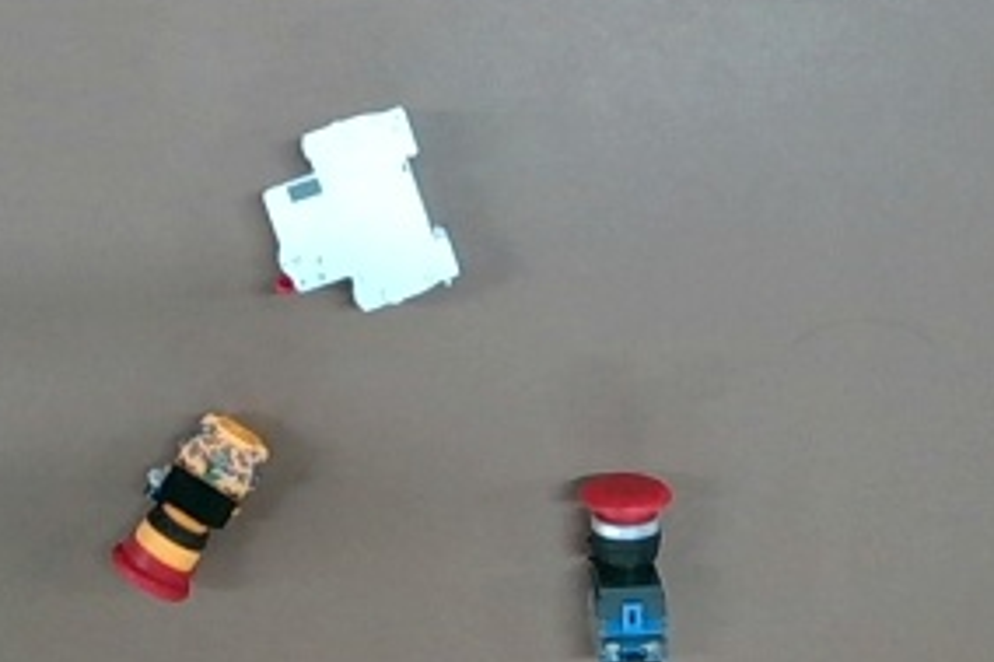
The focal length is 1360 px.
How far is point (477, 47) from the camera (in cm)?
58.2
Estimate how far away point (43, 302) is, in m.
0.59
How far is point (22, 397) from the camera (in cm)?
59.7
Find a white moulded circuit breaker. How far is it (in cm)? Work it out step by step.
Position in the image: (348, 218)
Edges: (322, 127), (383, 306)
Apparent size = sqrt((383 - 322)^2 + (306 - 127)^2) = 189 px
True size ≈ 7.7 cm
Distance = focal length * true size / apparent size = 1360 * 7.7 / 189 = 55.4 cm
